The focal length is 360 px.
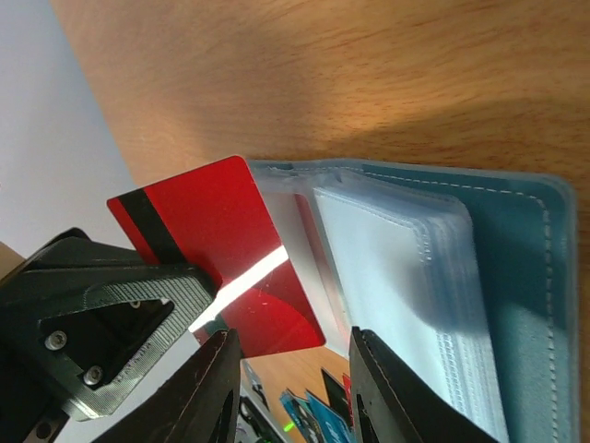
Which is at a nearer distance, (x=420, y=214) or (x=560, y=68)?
(x=560, y=68)

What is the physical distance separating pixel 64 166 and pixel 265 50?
55.2 cm

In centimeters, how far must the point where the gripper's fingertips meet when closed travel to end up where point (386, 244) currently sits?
3.7

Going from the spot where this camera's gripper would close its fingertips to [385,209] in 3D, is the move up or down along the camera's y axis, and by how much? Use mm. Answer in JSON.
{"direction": "up", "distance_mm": 36}

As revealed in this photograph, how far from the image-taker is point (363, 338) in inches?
3.36

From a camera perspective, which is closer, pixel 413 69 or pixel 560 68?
pixel 560 68

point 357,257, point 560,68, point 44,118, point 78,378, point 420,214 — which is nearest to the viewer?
point 560,68

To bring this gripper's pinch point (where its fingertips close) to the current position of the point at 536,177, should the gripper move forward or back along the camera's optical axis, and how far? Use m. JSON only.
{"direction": "back", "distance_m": 0.019}

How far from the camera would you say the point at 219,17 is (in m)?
0.151

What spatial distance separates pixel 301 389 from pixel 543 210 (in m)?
0.277

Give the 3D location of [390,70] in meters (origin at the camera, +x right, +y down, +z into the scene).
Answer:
(0.026, -0.039, 0.095)

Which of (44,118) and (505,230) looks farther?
(44,118)

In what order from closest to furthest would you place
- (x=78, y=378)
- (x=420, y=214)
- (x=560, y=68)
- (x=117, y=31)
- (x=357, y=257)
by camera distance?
1. (x=560, y=68)
2. (x=420, y=214)
3. (x=357, y=257)
4. (x=78, y=378)
5. (x=117, y=31)

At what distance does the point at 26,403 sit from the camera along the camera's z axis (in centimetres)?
14.2

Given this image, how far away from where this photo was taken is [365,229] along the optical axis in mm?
104

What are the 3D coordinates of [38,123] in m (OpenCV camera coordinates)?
(-0.379, -0.143, 0.534)

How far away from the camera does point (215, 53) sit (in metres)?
0.168

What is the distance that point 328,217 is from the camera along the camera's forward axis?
0.124 meters

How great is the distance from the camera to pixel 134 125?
1.252 feet

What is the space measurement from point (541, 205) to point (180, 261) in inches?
4.40

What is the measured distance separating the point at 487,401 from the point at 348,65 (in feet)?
0.347

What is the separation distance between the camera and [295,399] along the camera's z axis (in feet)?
1.118

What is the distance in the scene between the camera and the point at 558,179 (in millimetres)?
74

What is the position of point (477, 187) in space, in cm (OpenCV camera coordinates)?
(4.4, -0.7, 8.7)

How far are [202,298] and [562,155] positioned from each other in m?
0.114

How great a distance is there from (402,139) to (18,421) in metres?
0.174

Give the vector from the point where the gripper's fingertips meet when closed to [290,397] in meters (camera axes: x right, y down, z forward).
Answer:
(-0.002, 0.140, 0.256)
